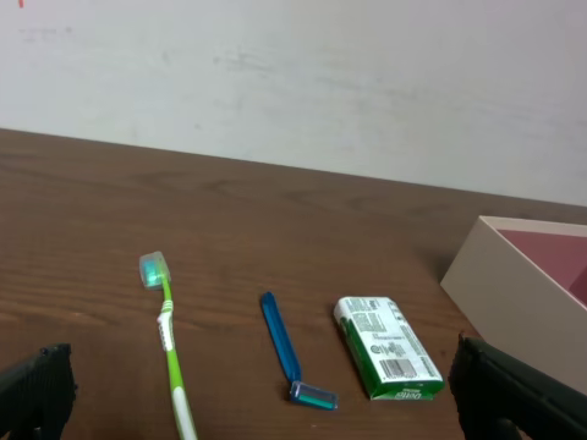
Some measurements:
<question>After a 6 cm push forward along its pointing axis, is the end effector still shy of the green packet located at (396, 368)? True or false?</question>
<answer>true</answer>
<question>how much to nudge the hand left or right for the green packet located at (396, 368)
I need it in centimetres. Just the number. Positive means right.</question>
<answer>+10.4</answer>
<question>In the gripper frame, where vertically is the blue razor located at (307, 395) compared with the gripper's line of pointing, in centimetres? Just the number. Positive means down.</question>
<answer>+15.6</answer>
<question>how much to nudge the hand left or right for the green toothbrush located at (155, 274)
I need it in centimetres. Just the number. Count right as positive.</question>
<answer>-8.6</answer>
<question>How much further along its pointing direction must the tool tip go to reach the level of the blue razor located at (307, 395), in centimetres? Just the number.</question>
<answer>12.2</answer>
<question>How far to the left or right of where the gripper is pointing is the blue razor located at (307, 395), in centimetres? Just the number. Count right as positive.</question>
<answer>+3.7</answer>
